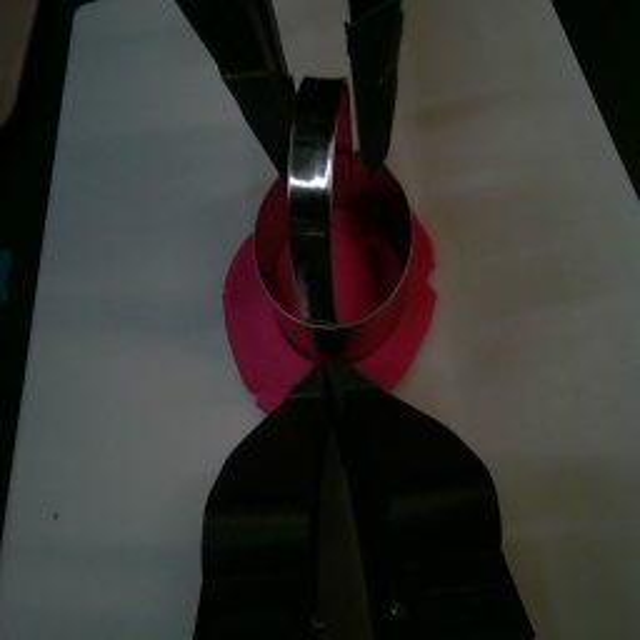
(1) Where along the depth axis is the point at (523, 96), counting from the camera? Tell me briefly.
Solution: The camera sees the point at (523, 96) at a depth of 162 millimeters.
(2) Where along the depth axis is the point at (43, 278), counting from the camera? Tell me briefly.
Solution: The camera sees the point at (43, 278) at a depth of 168 millimeters.
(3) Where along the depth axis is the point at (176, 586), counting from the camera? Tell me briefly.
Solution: The camera sees the point at (176, 586) at a depth of 127 millimeters.
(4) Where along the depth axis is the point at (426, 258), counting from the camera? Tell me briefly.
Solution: The camera sees the point at (426, 258) at a depth of 143 millimeters.
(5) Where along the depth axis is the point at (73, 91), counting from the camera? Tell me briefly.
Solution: The camera sees the point at (73, 91) at a depth of 197 millimeters.
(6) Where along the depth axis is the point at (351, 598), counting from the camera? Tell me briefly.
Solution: The camera sees the point at (351, 598) at a depth of 118 millimeters.
